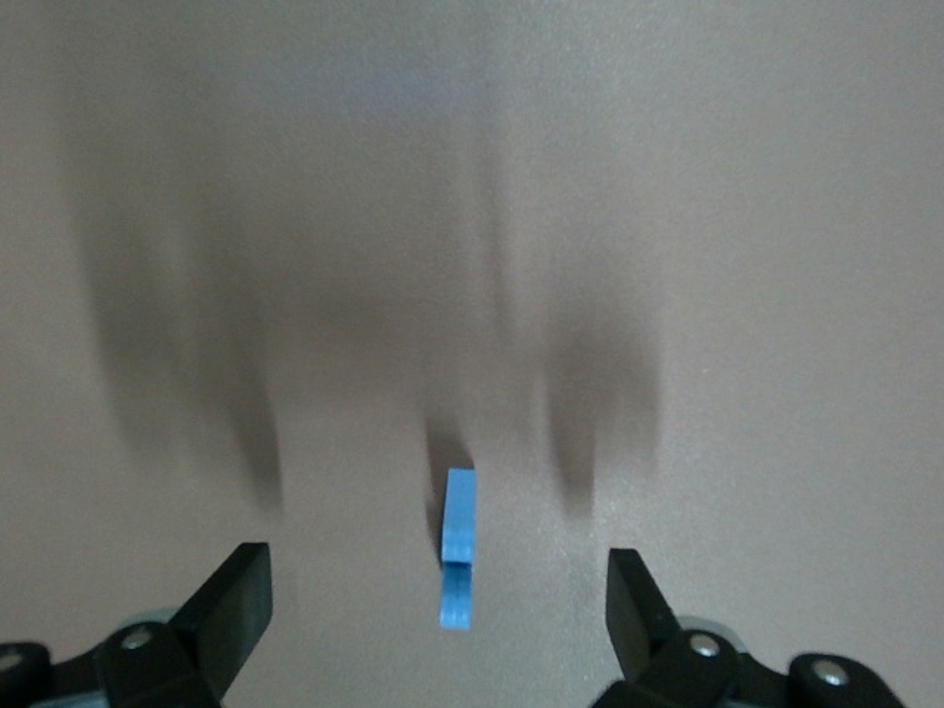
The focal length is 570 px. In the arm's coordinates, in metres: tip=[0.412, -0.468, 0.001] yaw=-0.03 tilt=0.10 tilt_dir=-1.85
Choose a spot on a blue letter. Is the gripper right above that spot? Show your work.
Blue letter: at (459, 549)
Spot straight below the gripper: (440, 576)
Gap right in the image ~ 0.007 m
Gap up in the image ~ 0.017 m
Image right, in the arm's axes = (cos(yaw), sin(yaw)) = (cos(-0.03), sin(-0.03)) = (1.000, -0.030)
Image up, in the arm's axes = (-sin(yaw), cos(yaw)) = (0.030, 1.000)
Move = gap right * image right + gap up * image up = 0.007 * (1.000, -0.030) + 0.017 * (0.030, 1.000) = (0.008, 0.017) m
Target = tip + move = (0.412, -0.468) + (0.008, 0.017) = (0.420, -0.451) m
Distance to move = sqrt(0.008**2 + 0.017**2) = 0.019 m
Lined up (within 0.02 m)? 0.019 < 0.02, so yes
